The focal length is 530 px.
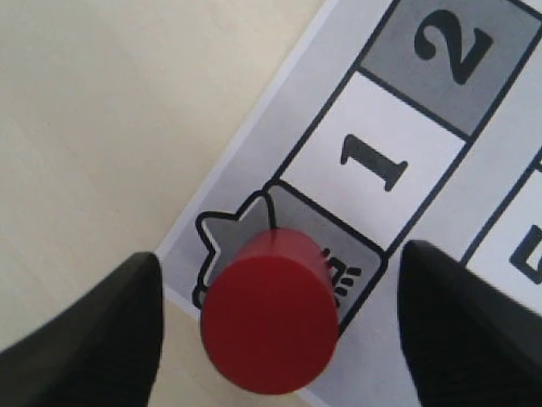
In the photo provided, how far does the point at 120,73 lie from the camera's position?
0.187m

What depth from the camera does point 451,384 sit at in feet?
0.312

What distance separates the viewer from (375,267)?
186 millimetres

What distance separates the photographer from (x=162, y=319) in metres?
0.122

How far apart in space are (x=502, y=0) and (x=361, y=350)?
0.127 meters

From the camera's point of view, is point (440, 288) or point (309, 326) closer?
point (440, 288)

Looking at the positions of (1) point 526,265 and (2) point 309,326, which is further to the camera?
(1) point 526,265

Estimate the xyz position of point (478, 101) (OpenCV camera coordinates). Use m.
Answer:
(0.070, -0.035, 0.180)

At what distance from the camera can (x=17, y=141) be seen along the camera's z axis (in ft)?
0.628

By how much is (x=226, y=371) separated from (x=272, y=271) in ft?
0.089

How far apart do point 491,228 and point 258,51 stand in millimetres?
100

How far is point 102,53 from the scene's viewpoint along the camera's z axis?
187 millimetres

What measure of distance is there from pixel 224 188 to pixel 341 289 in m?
0.053

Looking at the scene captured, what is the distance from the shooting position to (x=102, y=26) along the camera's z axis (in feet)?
0.611

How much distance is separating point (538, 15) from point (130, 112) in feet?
0.468

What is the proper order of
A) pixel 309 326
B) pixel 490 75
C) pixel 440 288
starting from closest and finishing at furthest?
pixel 440 288 < pixel 309 326 < pixel 490 75

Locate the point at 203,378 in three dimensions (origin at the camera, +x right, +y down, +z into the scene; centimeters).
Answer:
(-2.4, 6.1, 19.4)

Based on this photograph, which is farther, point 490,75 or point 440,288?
point 490,75

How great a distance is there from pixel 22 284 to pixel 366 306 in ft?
0.404

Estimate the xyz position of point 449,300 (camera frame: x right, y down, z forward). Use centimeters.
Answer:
(3.0, 1.6, 9.3)

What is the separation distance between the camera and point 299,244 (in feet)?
0.538

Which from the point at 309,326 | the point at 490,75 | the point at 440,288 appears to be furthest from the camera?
the point at 490,75

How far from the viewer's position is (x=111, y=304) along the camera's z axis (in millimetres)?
91
